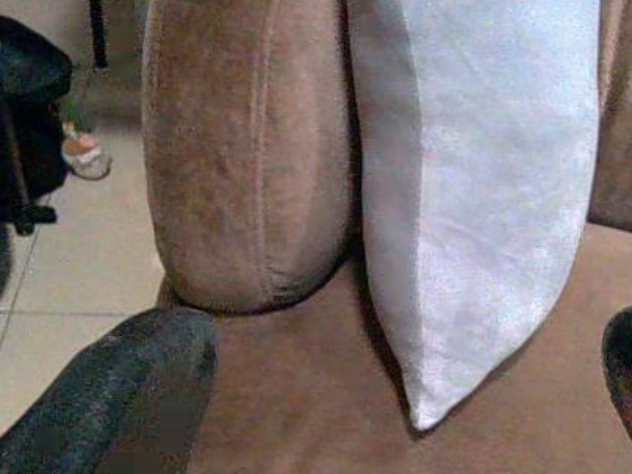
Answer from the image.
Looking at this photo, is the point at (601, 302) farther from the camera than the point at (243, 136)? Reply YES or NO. YES
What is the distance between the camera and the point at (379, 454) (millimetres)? It's roughly 420 mm from the lens.
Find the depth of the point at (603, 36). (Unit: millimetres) Its depth is about 605 mm.
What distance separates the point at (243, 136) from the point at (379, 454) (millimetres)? Looks like 228 mm.
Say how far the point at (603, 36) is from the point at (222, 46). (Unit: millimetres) I get 393 mm.
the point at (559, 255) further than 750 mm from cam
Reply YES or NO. NO
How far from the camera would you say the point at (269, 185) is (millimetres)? Close to 440 mm.
